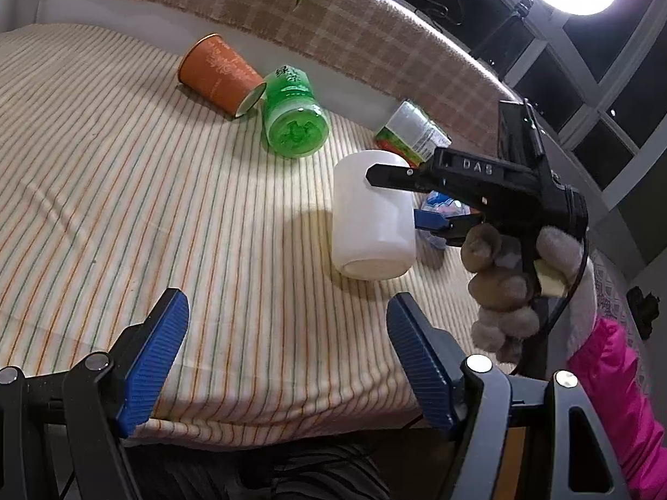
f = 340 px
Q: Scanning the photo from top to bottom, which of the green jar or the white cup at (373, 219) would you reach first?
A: The green jar.
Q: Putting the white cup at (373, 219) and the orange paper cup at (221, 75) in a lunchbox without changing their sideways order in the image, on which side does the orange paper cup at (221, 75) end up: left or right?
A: Left.
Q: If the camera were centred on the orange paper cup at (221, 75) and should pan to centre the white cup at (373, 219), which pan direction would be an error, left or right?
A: Left.
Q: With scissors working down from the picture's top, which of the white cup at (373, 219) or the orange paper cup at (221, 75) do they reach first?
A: The orange paper cup.
